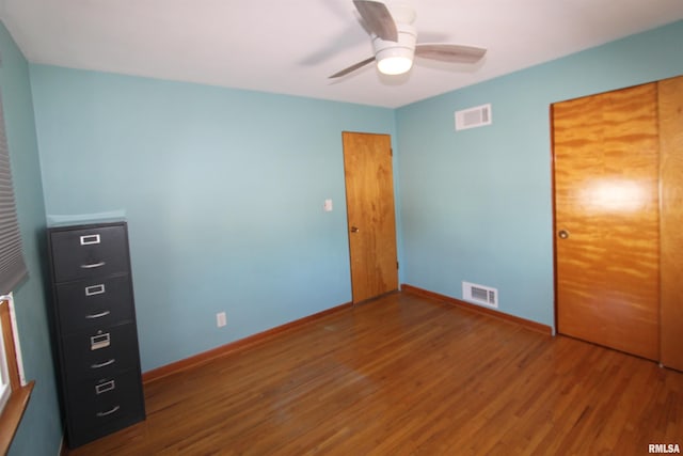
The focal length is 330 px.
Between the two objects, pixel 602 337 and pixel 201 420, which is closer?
pixel 201 420

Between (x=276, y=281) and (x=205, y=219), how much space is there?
93cm

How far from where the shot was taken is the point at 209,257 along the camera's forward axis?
9.32 feet

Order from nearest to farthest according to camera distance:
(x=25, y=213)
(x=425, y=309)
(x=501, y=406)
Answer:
(x=25, y=213) < (x=501, y=406) < (x=425, y=309)

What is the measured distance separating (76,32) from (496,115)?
328 centimetres

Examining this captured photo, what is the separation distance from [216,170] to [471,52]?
2.14 meters

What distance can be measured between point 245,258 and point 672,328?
3348 mm

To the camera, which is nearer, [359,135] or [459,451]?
[459,451]

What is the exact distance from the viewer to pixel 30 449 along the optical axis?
1.41m

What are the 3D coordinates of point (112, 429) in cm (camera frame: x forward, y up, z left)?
(206, -127, 144)

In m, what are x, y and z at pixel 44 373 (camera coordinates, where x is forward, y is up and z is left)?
(1.77, -0.79, 1.61)

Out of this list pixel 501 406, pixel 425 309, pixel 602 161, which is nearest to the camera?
pixel 501 406

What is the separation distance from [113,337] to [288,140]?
219 centimetres

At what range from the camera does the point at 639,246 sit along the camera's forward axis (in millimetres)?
2447

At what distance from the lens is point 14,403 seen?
1.20 metres

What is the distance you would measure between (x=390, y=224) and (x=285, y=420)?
8.75 feet

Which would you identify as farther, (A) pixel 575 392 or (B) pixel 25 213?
(A) pixel 575 392

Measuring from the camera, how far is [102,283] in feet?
6.55

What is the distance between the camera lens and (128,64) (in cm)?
228

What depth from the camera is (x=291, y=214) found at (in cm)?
335

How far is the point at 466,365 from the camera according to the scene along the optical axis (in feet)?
8.43

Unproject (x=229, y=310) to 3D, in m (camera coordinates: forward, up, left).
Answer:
(2.98, -0.75, 1.02)

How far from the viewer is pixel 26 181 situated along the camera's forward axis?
1.80 meters
